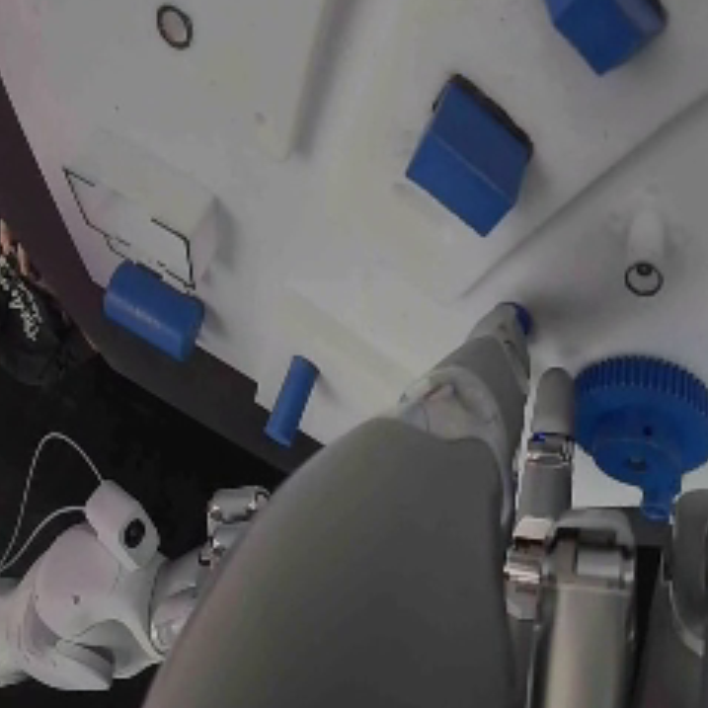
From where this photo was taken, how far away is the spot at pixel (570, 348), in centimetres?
Approx. 13.5 cm

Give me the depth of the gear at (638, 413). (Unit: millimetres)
Approx. 117 mm

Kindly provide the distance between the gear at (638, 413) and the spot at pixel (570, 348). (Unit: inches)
Approx. 1.3 in

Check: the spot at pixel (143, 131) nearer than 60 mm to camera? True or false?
False

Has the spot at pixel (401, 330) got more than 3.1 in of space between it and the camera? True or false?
True

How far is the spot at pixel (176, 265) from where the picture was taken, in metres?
Approx. 0.181 m

